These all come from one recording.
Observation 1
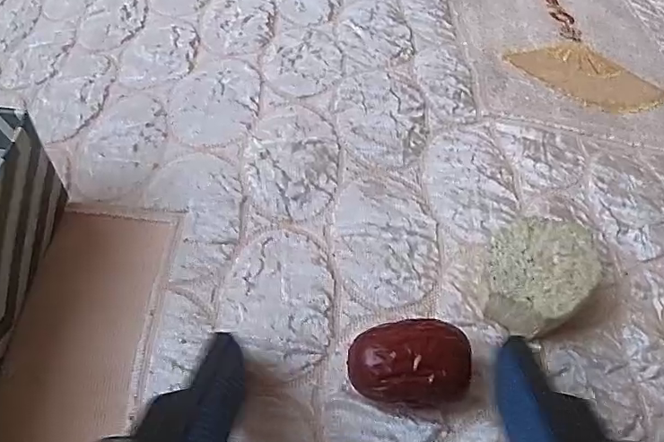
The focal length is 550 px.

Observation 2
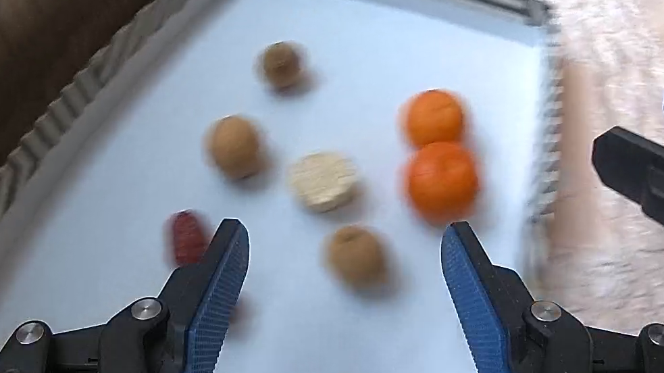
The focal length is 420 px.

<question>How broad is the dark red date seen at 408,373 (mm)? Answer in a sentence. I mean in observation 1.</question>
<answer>A grasp on the dark red date seen at 408,373 requires a jaw opening of about 28 mm.</answer>
